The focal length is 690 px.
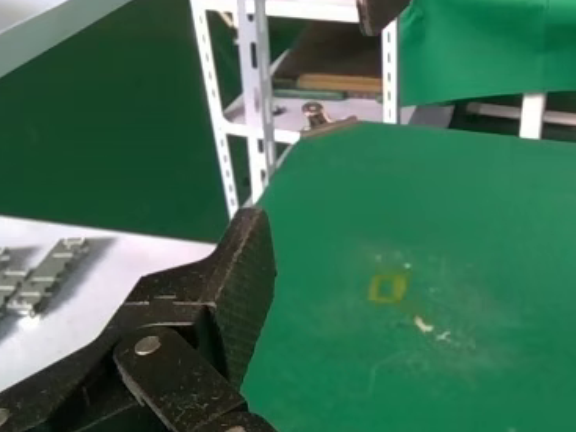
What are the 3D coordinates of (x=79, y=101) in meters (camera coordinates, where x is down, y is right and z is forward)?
(-0.365, -0.636, 2.323)

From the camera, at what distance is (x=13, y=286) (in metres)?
0.714

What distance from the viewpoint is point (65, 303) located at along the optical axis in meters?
0.702

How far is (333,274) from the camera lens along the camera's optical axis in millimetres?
569

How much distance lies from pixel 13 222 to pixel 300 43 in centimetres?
106.6

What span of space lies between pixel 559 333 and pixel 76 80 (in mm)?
2187

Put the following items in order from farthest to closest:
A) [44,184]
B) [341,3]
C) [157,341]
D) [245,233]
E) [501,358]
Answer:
[44,184] > [341,3] > [501,358] > [245,233] > [157,341]

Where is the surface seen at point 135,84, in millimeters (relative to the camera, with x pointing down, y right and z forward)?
(-438, -484, 2393)

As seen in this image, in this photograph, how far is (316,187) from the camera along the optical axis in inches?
26.18

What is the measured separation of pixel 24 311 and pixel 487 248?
42.3 centimetres

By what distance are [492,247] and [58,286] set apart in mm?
418

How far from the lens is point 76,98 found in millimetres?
2336

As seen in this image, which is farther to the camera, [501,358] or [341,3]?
[341,3]

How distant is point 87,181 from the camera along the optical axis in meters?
1.975

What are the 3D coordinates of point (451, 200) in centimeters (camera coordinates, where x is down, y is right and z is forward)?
(-1.5, 15.5, 63.5)

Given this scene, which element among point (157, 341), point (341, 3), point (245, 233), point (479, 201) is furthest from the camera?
point (341, 3)

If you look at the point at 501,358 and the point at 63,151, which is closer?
the point at 501,358

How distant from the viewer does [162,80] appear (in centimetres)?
239.7

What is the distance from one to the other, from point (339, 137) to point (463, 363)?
323 millimetres

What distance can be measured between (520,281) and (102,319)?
38.2 cm

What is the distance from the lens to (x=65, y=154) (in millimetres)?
2083

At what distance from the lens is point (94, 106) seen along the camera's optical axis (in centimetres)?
229.4

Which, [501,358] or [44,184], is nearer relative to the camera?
[501,358]
